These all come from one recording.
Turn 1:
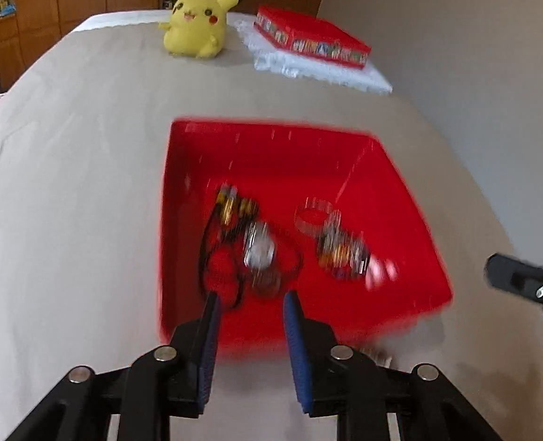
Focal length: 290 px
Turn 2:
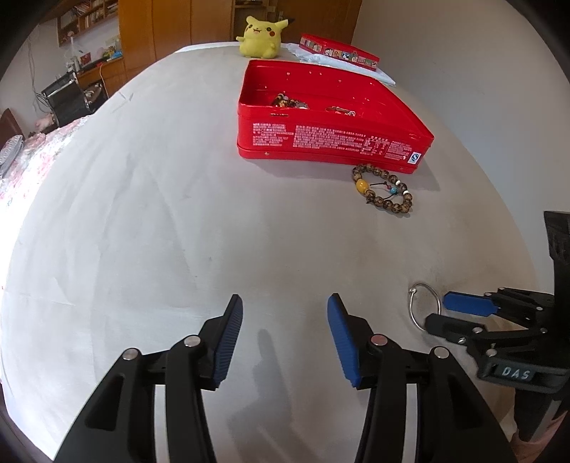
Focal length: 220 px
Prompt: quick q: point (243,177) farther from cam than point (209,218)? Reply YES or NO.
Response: YES.

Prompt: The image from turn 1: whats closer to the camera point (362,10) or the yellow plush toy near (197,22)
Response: The yellow plush toy near (197,22).

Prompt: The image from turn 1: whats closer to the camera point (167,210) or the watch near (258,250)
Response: Point (167,210).

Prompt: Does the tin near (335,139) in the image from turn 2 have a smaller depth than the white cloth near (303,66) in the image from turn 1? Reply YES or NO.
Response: YES.

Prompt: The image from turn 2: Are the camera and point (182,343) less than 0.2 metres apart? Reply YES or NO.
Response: YES.

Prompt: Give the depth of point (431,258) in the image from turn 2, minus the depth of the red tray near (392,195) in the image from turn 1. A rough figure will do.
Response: -0.12 metres.

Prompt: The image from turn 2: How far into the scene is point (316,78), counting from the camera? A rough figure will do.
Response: Around 0.33 metres.

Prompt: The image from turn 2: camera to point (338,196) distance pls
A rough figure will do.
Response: Around 0.22 metres.

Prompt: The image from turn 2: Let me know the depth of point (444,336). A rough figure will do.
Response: Around 0.13 metres.

